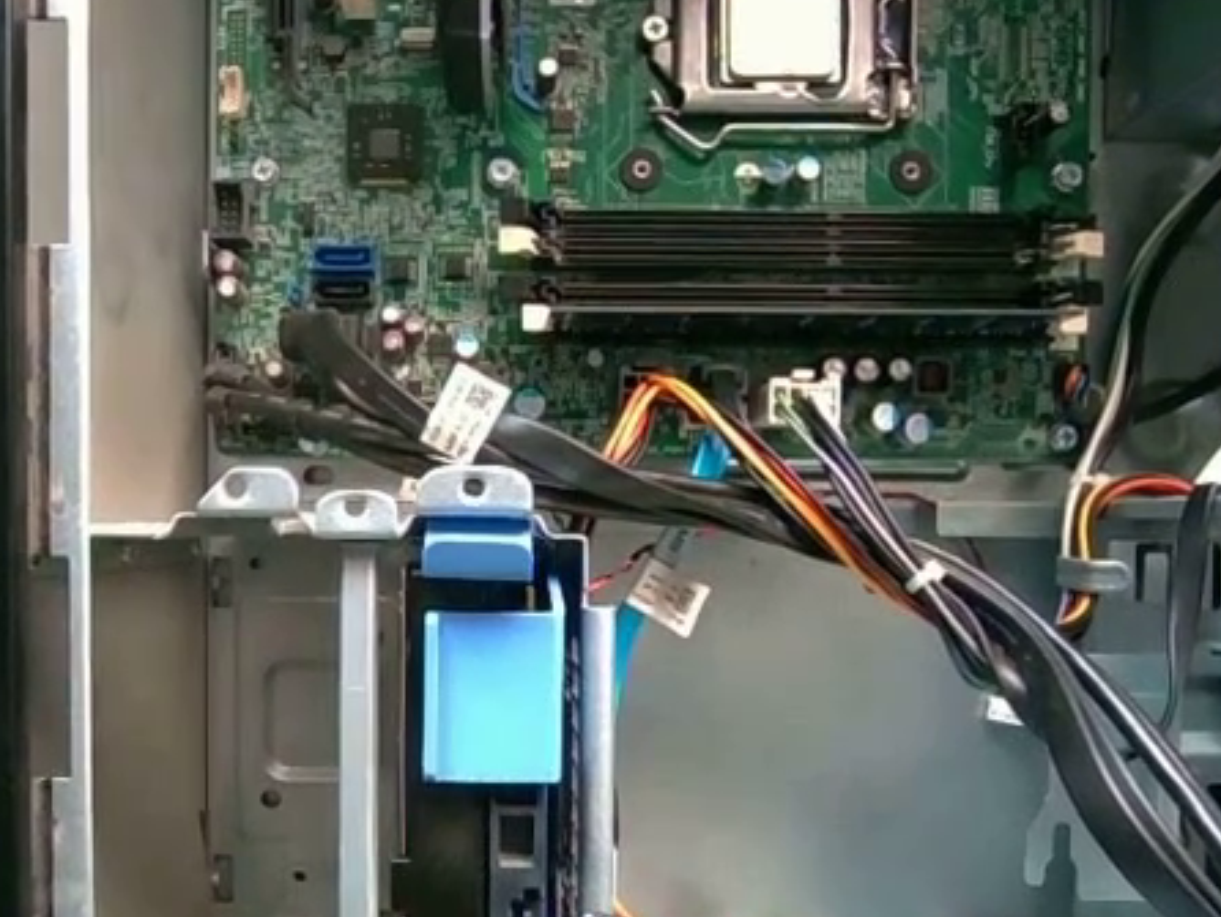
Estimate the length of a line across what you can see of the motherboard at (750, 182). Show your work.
Physical size ≈ 24.1 cm
Opposite edges: (214, 182), (1090, 182)
Apparent size = 1090 - 214 = 876 px
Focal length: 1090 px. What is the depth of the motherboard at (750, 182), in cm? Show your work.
Depth = focal length × physical size / apparent size = 1090 × 24.1 / 876 = 30.0 cm
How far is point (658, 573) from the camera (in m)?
0.264
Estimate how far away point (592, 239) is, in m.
0.291
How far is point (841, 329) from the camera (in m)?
0.287
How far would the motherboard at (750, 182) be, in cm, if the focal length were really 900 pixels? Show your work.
Depth = focal length × physical size / apparent size = 900 × 24.1 / 876 = 24.8 cm
